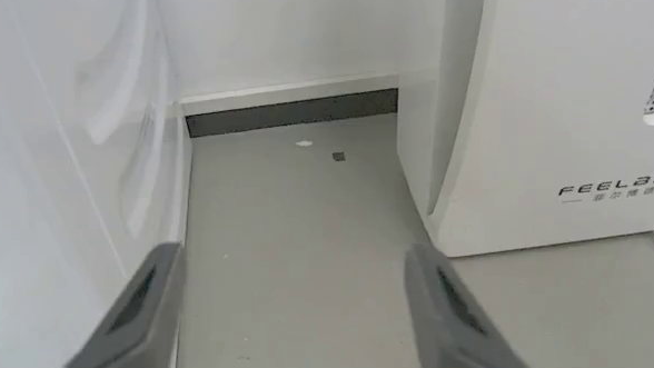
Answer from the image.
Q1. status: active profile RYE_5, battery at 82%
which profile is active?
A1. RYE_5

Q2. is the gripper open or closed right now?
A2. it's open

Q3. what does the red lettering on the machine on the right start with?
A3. the lettering is dark, not red, and starts with "feel"

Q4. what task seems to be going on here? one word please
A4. unclear

Q5. What depth would a depth sensor at the camera report for the white FEELBIRD appliance located at <631, 32>?
A5. about 45.9 cm

